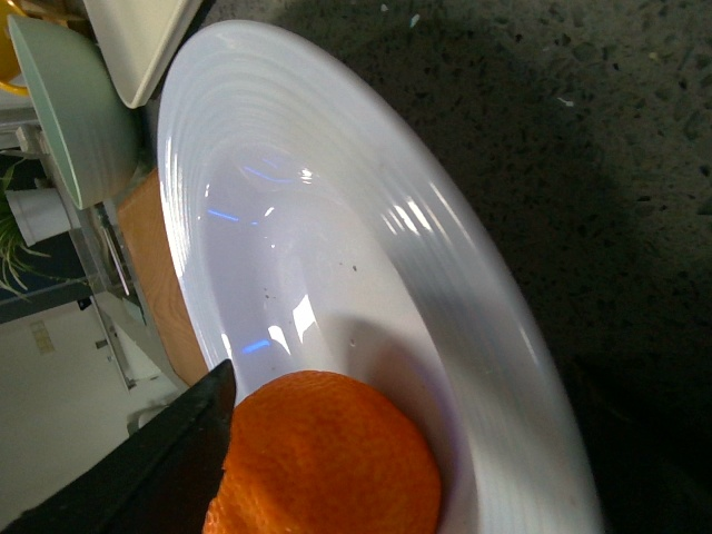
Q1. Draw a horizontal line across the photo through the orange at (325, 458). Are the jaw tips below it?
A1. Nope

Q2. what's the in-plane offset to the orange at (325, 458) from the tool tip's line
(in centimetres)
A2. 1.6 left and 3.1 down

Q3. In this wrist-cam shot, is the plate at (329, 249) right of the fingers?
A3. Nope

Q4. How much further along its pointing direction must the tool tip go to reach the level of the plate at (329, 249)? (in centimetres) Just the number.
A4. 6.2

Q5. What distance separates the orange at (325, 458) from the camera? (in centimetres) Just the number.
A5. 11.6

